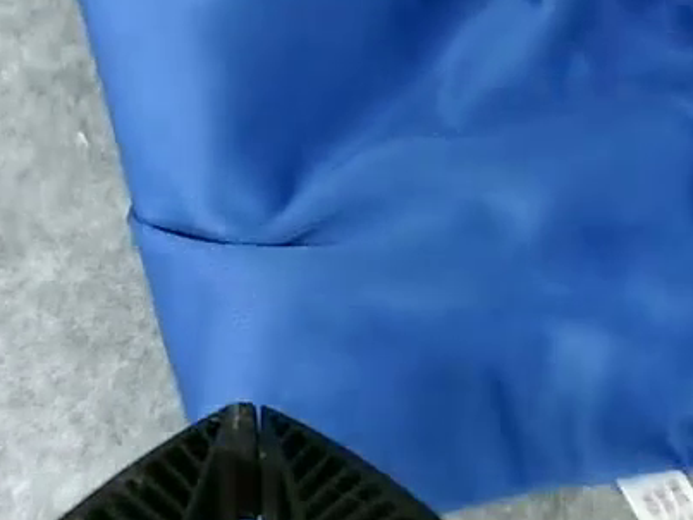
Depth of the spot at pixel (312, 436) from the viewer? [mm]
Approximately 117 mm
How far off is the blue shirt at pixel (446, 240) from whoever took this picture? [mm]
Approximately 186 mm
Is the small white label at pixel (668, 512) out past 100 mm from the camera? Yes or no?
Yes
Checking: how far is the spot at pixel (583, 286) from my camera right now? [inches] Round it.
Approximately 8 in
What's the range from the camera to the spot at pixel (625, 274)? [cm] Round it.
Approximately 19 cm
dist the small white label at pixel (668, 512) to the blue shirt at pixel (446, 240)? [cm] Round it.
Approximately 9 cm
